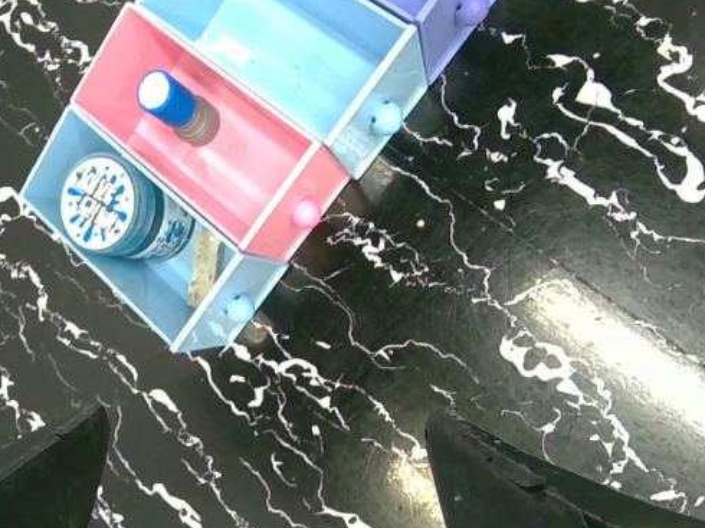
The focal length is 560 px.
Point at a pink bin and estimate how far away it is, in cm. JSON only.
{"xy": [261, 181], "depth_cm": 39.6}
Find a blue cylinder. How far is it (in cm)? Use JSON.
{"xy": [164, 98], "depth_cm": 34.9}
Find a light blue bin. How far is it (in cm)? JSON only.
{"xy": [151, 288], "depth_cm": 39.4}
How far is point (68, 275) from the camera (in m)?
0.461
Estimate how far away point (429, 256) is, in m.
0.362
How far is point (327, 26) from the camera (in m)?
0.377
